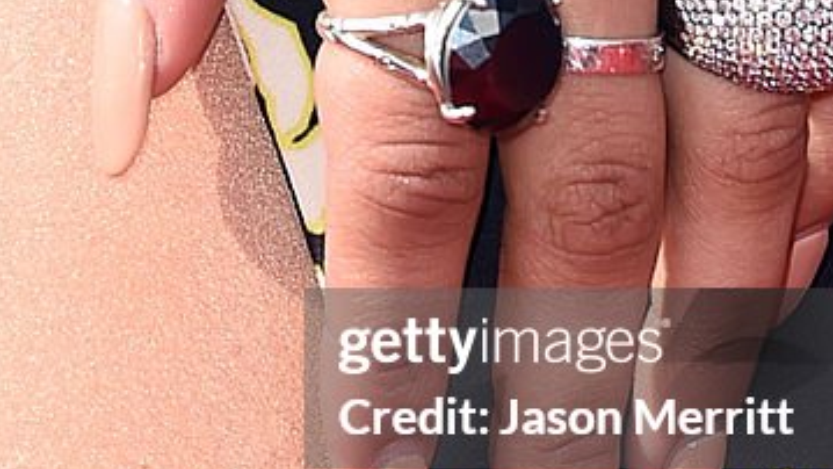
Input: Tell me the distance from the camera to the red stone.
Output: ~454mm
